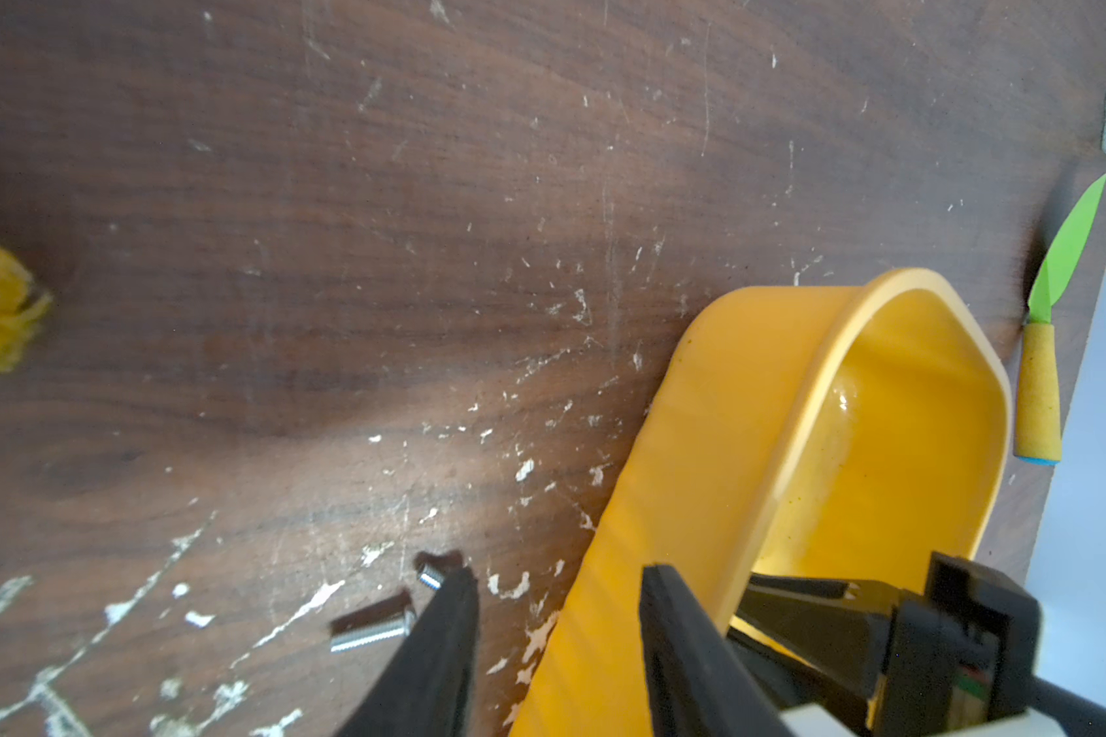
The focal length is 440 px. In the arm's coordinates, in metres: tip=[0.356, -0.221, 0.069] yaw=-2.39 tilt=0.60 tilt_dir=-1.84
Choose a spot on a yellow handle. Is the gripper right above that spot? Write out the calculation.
Yellow handle: at (1040, 447)
Spot straight below the gripper: (469, 481)
Error right in the picture ≈ 0.441 m
Error up in the picture ≈ -0.070 m (measured parallel to the ground, though from here the point appears above the landing spot)
Picture right, in the arm's axes = (cos(yaw), sin(yaw)) = (cos(-2.39), sin(-2.39)) = (-0.731, -0.683)
Picture up, in the arm's axes = (-sin(yaw), cos(yaw)) = (0.683, -0.731)
Move = error right × picture right + error up × picture up = 0.441 × (-0.731, -0.683) + (-0.070) × (0.683, -0.731) = (-0.370, -0.250) m
Target = tip + move = (0.356, -0.221) + (-0.370, -0.250) = (-0.014, -0.471) m
Length of the move = √((-0.370)² + (-0.250)²) = 0.447 m
Lined up (within 0.02 m)? 0.447 ≥ 0.02, so no
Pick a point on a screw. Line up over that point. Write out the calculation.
Screw: at (360, 640)
Spot straight below the gripper: (469, 481)
Error right in the picture ≈ -0.035 m
Error up in the picture ≈ -0.039 m
Picture right, in the arm's axes = (cos(yaw), sin(yaw)) = (cos(-2.39), sin(-2.39)) = (-0.731, -0.683)
Picture up, in the arm's axes = (-sin(yaw), cos(yaw)) = (0.683, -0.731)
Move = error right × picture right + error up × picture up = -0.035 × (-0.731, -0.683) + (-0.039) × (0.683, -0.731) = (-0.001, 0.052) m
Target = tip + move = (0.356, -0.221) + (-0.001, 0.052) = (0.355, -0.169) m
Length of the move = √((-0.001)² + 0.052²) = 0.052 m
Lined up before the move (within 0.02 m)? 0.052 ≥ 0.02, so no
